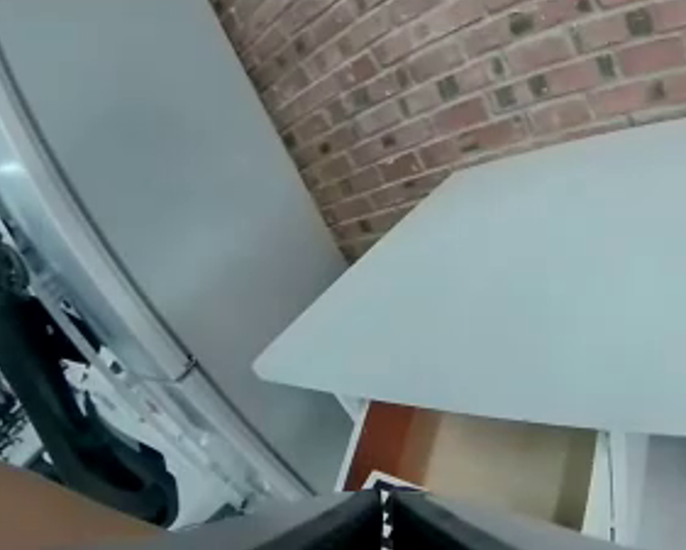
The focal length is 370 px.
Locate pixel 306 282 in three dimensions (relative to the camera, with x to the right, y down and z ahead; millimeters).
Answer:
(-91, 18, 916)

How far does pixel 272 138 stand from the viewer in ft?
2.887

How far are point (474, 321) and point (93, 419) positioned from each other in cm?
97.2

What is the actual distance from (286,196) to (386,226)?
0.860 feet

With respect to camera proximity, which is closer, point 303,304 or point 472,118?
point 472,118

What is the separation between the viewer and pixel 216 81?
0.776 metres

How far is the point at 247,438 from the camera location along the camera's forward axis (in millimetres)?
755

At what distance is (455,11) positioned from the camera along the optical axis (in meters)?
0.568

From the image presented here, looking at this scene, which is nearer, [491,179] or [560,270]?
[560,270]

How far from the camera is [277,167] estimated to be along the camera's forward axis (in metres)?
0.881

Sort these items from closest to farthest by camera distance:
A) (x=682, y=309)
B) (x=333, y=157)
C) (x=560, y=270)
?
1. (x=682, y=309)
2. (x=560, y=270)
3. (x=333, y=157)

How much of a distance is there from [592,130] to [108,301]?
35.29 inches

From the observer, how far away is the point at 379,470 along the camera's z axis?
46.9 cm

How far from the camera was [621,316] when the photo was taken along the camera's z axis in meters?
0.204

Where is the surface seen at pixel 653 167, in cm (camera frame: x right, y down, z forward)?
(37.7, -14.1, 35.4)

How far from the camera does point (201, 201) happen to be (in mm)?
737

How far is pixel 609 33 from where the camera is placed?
1.452 ft

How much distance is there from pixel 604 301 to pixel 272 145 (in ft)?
2.677

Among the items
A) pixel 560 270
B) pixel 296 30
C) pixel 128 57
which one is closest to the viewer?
pixel 560 270

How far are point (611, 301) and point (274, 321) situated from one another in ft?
2.338

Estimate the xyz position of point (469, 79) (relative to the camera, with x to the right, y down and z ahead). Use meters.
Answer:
(0.229, -0.372, 0.625)

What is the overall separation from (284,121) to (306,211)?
0.247 m

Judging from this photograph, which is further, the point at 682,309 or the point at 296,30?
the point at 296,30
